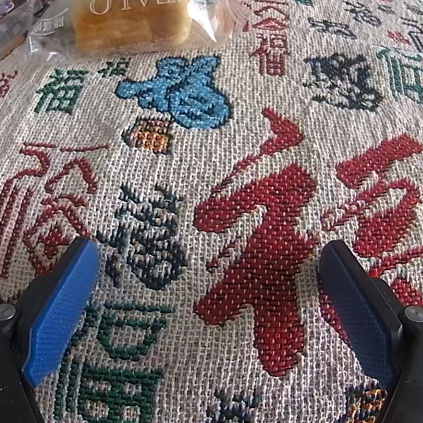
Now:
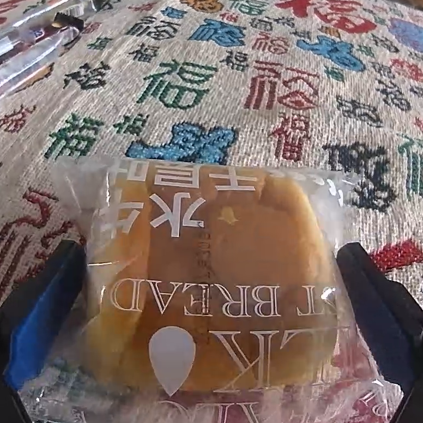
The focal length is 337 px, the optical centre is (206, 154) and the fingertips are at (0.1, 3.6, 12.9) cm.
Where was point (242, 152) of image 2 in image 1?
[228, 74]
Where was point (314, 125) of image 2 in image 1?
[292, 42]
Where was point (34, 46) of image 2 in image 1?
[6, 17]
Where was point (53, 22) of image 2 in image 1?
out of view
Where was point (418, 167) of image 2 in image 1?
[399, 70]
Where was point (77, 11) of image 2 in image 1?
out of view
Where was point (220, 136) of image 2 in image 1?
[203, 63]
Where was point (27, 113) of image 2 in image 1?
[10, 79]
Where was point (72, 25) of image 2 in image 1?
out of view
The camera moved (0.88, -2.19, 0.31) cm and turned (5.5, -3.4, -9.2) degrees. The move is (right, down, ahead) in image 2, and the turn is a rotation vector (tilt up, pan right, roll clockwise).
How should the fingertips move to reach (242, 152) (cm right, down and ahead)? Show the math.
Match in image 1: (228, 74)
Lens distortion: small
With the camera's turn undone = (228, 74) rotated by (-5.5, 3.4, 9.2) degrees = (257, 113)
Disparity in y = 113 - 152 = -39 px
Pixels from centre = 113 - 154 = -41 px
Depth = (focal length × move down - pixels from centre × move ahead) / disparity = (337 × (-2.19) - (-41) × 0.31) / (-39) = (-738.03 - (-12.71)) / (-39) = -725.32 / (-39) = 18.6 cm
Right of the camera = (x - centre x) × depth / focal length = (242 - 206) × 18.6 / 337 = 2.0 cm
Down from the camera = (y - centre y) × depth / focal length = (152 - 154) × 18.6 / 337 = -0.1 cm
Offset = (right, down, depth) - fingertips = (2.0, -0.1, 18.6) - (0.1, 3.6, 12.9) = (1.9, -3.7, 5.7) cm
Between the fingers? no
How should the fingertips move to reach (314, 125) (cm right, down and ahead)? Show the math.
Match in image 1: (292, 42)
Lens distortion: too large to triangulate
Depth ≈ 18.9 cm
Right of the camera ≈ 6.3 cm
Down from the camera ≈ -1.7 cm
Offset = (right, down, depth) - fingertips = (6.3, -1.7, 18.9) - (0.1, 3.6, 12.9) = (6.2, -5.3, 6.0) cm
Between the fingers? no
